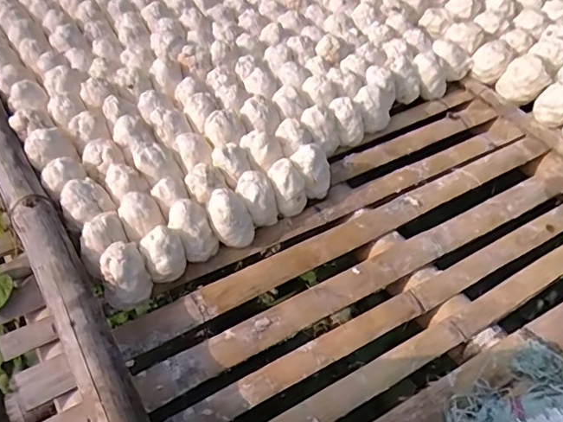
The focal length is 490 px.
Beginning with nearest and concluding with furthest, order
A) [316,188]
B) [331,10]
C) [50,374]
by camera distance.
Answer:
[50,374] < [316,188] < [331,10]

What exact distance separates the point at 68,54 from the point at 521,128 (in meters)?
0.89

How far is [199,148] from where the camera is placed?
0.81 metres

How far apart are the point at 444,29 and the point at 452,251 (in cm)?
56.2

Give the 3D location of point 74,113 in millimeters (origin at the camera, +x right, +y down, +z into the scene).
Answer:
(-353, -166, 809)

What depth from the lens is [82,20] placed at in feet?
3.12

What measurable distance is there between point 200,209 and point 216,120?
17.1 centimetres

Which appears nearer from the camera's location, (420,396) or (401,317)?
(420,396)

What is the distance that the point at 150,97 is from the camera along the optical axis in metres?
0.84

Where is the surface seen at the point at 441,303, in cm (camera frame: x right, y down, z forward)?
(24.1, 14.1, 75.9)

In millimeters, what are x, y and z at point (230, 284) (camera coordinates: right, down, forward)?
(-76, 108, 719)

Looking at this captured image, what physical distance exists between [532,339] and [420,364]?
0.530ft

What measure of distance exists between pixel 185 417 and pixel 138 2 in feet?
2.73

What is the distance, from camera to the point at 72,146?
0.75 m

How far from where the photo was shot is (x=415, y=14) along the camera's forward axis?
1.13m

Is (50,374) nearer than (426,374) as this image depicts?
Yes

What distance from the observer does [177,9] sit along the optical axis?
3.378ft

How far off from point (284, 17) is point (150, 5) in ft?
0.94

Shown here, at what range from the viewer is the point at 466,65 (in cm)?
107.5

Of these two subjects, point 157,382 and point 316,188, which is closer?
point 157,382

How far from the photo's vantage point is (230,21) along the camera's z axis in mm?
1022

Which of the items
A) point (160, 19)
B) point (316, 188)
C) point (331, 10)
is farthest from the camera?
point (331, 10)

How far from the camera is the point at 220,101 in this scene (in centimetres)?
85.2
